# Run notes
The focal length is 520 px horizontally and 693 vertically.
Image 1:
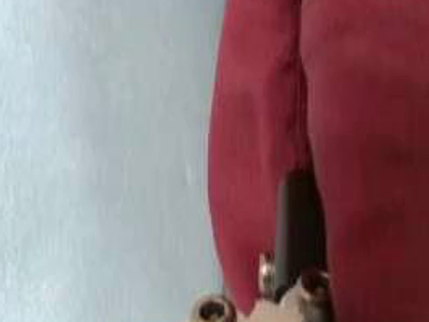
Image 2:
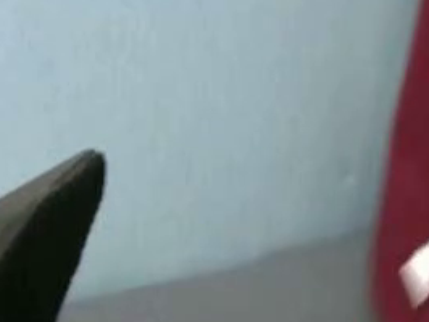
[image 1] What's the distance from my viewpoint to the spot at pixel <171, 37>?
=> 63.7 cm.
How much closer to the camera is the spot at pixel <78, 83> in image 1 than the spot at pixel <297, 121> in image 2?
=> 19.0 cm.
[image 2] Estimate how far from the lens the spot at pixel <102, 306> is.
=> 70.8 cm.
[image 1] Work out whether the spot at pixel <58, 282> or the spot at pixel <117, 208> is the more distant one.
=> The spot at pixel <117, 208>.
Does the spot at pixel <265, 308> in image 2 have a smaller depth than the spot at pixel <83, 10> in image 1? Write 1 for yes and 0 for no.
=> 0
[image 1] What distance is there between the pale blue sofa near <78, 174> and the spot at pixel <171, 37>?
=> 20.2 cm.
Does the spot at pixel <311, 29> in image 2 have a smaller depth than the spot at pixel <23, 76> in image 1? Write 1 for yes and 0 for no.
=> 0
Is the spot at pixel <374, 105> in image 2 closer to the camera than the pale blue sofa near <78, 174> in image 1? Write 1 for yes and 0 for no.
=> 0
